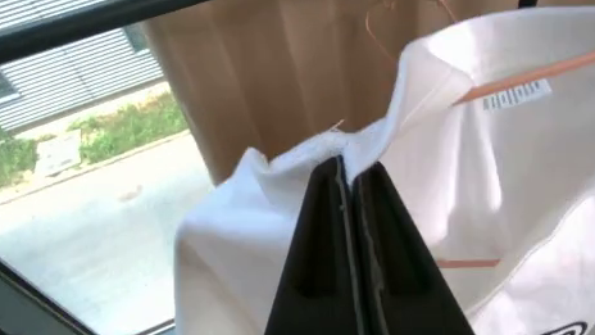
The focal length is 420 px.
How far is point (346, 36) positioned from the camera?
0.670 meters

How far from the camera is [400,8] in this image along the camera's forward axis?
67.4cm

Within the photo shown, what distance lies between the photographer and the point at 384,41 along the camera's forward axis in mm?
704

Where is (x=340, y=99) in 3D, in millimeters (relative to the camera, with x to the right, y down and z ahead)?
(78, -121, 751)

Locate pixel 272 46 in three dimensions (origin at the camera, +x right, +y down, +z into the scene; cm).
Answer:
(-3.6, -17.8, 62.7)

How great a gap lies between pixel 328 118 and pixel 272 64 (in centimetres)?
16.9

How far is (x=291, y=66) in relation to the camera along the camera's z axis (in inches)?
26.15

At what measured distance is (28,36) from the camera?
42.1 cm

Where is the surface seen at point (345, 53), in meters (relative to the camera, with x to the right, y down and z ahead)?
(0.080, -0.188, 0.693)

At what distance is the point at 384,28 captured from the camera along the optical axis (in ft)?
2.261

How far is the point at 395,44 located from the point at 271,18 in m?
0.240

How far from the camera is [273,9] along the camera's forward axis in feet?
1.926

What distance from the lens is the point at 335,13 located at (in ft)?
2.074

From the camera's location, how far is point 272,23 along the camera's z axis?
1.979 feet
